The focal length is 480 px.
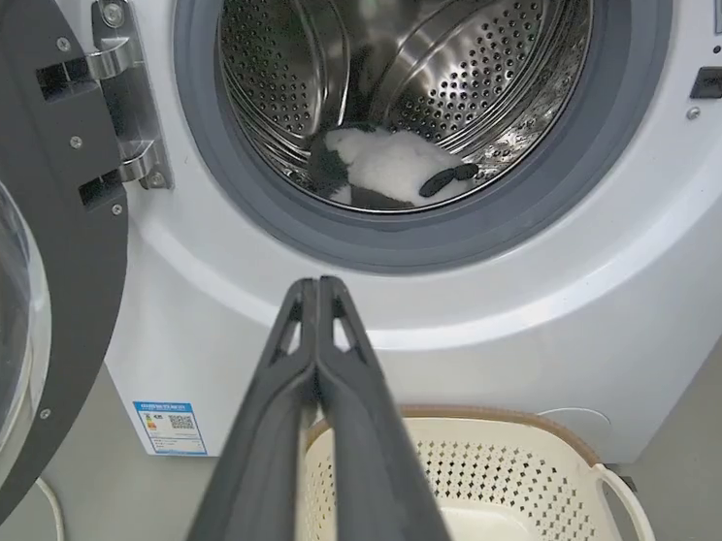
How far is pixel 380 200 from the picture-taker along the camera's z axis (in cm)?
55.3

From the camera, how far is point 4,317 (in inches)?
10.29

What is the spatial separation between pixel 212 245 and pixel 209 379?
6.50 inches

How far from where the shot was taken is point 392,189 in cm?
54.5

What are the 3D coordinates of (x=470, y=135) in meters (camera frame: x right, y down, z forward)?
(0.157, -0.198, 0.704)

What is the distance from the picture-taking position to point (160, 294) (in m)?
0.425

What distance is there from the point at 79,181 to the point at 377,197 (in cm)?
33.3

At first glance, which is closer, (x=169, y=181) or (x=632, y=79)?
(x=632, y=79)

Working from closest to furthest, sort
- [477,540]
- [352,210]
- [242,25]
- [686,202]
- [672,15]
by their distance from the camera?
[672,15], [686,202], [352,210], [477,540], [242,25]

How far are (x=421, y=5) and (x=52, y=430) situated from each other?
659 millimetres

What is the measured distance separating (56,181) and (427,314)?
1.089ft

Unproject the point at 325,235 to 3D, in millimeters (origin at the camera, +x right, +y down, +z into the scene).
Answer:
(-33, -31, 420)

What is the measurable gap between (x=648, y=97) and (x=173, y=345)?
1.503ft

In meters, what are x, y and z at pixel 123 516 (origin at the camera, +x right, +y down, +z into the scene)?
(-0.293, 0.305, 0.561)

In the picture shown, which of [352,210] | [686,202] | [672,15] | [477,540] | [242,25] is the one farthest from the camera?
[242,25]

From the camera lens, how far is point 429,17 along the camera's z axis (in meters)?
0.660

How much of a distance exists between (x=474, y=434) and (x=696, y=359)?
22.9 centimetres

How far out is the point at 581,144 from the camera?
1.252 feet

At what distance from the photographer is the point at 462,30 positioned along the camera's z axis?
2.196 feet

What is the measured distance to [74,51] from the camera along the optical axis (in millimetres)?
262

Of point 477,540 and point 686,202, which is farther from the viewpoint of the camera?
point 477,540

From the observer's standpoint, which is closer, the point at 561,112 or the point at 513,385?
the point at 561,112

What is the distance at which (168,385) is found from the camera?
506 mm
